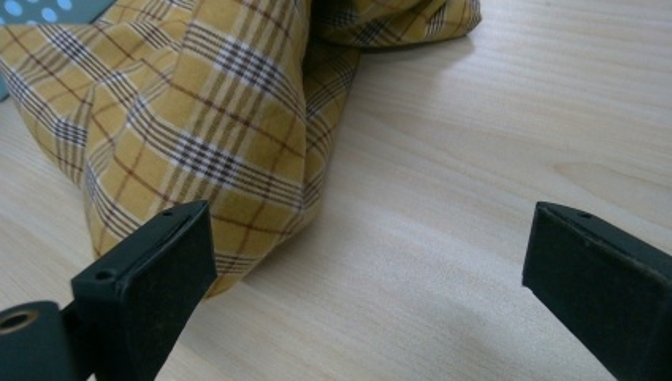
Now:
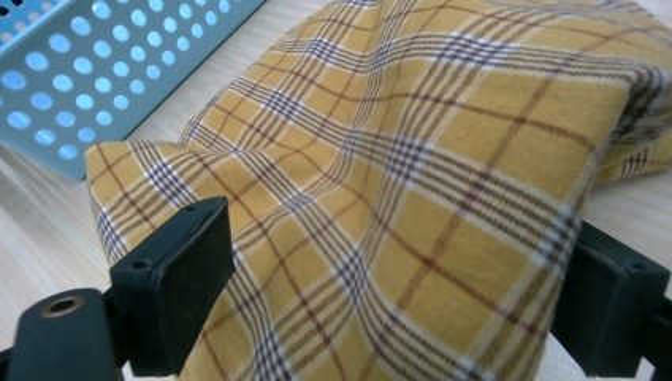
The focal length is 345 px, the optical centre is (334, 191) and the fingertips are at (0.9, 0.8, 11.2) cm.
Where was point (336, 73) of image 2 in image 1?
out of view
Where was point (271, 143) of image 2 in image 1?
[159, 21]
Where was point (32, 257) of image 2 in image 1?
out of view
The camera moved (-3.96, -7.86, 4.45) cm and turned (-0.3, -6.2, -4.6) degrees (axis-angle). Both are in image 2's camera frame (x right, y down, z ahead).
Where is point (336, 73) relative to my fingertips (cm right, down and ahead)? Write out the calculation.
In image 1: out of view, so can't triangulate
Estimated depth ≈ 14.9 cm
Right of the camera = (x − centre x) × depth ÷ focal length = (336 − 334) × 14.9 ÷ 345 = 0.1 cm
Down from the camera = (y − centre y) × depth ÷ focal length = (73 − 191) × 14.9 ÷ 345 = -5.1 cm
From the fingertips = (right, down, depth) − fingertips = (0.1, -5.1, 14.9) − (0.9, 0.8, 11.2) = (-0.8, -5.9, 3.7) cm
Would closing now pinch that exact spot? no
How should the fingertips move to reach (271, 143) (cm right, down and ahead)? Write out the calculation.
In image 1: (159, 21)
Lens distortion: small
Without the rotation = (159, 21) rotated by (0.3, 6.2, 4.6) degrees = (217, 15)
Shift in y = 15 − 143 = -128 px
Pixels from centre = 15 − 191 = -176 px
Depth = (focal length × move down − pixels from centre × move ahead) ÷ shift = (345 × (-7.86) − (-176) × 4.45) ÷ (-128) = (-2711.7 − (-783.2)) ÷ (-128) = -1928.5 ÷ (-128) = 15.1 cm
Right of the camera = (x − centre x) × depth ÷ focal length = (271 − 334) × 15.1 ÷ 345 = -2.8 cm
Down from the camera = (y − centre y) × depth ÷ focal length = (143 − 191) × 15.1 ÷ 345 = -2.1 cm
From the fingertips = (right, down, depth) − fingertips = (-2.8, -2.1, 15.1) − (0.9, 0.8, 11.2) = (-3.7, -2.9, 3.9) cm
Would closing now pinch that exact spot? no
